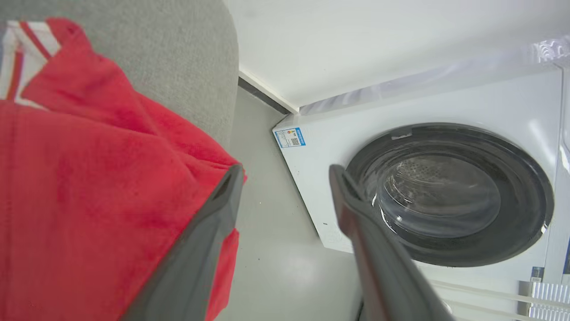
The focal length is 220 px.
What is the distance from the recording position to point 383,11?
0.429 m

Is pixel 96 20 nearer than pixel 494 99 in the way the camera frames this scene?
Yes

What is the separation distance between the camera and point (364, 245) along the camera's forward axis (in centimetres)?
7.0

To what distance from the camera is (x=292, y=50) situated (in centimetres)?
55.8

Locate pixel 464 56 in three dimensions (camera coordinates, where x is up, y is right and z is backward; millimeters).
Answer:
(226, 407, -474)

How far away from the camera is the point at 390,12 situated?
42.8 cm

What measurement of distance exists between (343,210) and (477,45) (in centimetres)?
59.6

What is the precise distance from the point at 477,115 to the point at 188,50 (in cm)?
49.1

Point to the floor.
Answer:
[267, 249]

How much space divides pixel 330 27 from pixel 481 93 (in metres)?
0.323

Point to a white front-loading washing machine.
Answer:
(445, 191)

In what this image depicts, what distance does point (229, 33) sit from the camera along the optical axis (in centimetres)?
26.5

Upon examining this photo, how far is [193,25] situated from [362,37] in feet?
1.360

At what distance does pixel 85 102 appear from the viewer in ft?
0.395

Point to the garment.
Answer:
(89, 156)

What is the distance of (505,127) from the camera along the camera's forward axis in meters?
0.376

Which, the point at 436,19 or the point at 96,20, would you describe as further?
the point at 436,19

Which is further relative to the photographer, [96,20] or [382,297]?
[96,20]

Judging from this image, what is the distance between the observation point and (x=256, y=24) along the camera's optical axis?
1.645 ft

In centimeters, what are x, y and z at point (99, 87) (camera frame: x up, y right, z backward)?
(4.1, -10.8, -12.4)
